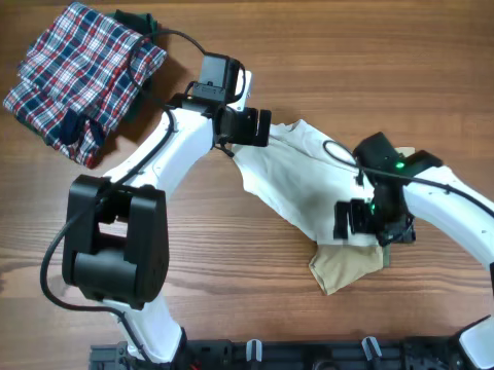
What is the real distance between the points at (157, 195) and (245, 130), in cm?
36.9
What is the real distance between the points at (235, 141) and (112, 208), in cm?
34.7
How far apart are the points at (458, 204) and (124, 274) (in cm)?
36.9
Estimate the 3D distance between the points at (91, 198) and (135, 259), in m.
0.07
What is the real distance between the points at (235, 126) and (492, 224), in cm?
44.3
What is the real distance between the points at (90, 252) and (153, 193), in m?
0.09
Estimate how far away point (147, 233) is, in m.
0.46
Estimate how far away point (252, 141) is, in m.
0.82
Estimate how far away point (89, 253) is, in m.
0.47
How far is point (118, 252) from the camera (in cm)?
48.4
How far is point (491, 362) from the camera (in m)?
0.62
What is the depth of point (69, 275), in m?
0.48
